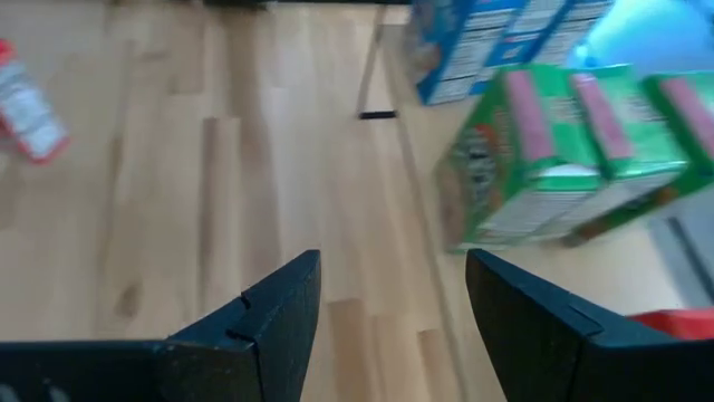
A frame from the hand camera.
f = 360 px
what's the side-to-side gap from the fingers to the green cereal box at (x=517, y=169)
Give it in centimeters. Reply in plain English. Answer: The left/right gap between the gripper fingers and the green cereal box at (x=517, y=169) measures 6.6 cm right.
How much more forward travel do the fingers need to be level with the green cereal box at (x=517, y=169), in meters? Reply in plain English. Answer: The forward distance from the fingertips along the approach axis to the green cereal box at (x=517, y=169) is 0.079 m.
